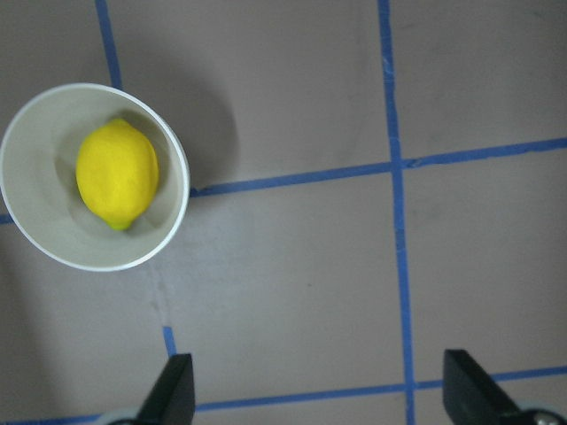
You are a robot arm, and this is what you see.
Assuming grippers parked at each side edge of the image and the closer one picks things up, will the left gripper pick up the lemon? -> yes
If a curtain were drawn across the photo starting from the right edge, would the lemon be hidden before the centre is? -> no
